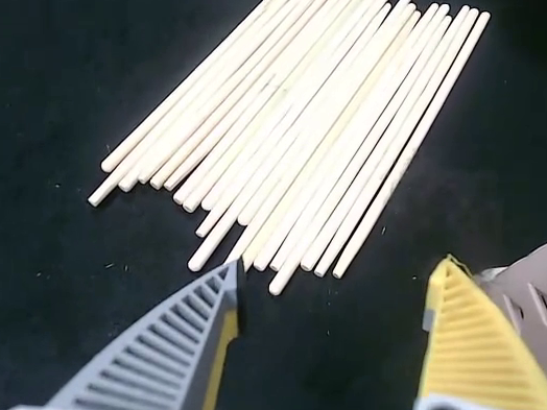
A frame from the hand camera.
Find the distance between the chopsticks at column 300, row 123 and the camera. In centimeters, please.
22.9 cm
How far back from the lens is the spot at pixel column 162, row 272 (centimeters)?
19.4 cm
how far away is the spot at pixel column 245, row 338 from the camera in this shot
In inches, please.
7.4 in
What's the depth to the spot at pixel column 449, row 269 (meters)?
0.132 m
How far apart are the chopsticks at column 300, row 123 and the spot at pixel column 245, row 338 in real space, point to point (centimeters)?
10.3 cm
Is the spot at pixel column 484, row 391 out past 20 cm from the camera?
no
